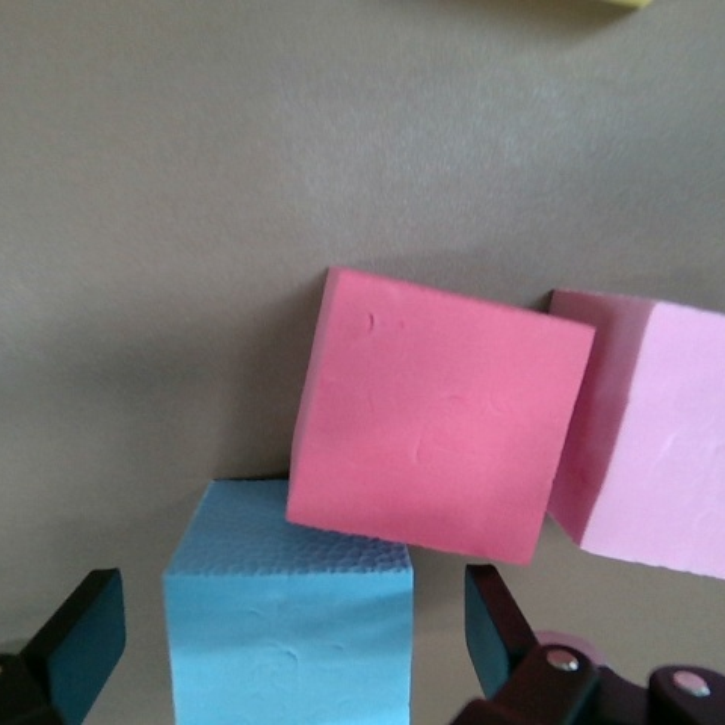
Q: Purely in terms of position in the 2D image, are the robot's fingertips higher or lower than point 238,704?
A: higher
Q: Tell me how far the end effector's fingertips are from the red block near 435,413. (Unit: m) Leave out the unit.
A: 0.068
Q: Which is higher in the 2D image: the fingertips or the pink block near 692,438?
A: the pink block near 692,438
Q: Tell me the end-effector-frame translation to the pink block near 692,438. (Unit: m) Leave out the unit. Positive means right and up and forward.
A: [0.093, 0.046, -0.027]
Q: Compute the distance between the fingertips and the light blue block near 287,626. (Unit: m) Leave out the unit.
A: 0.028
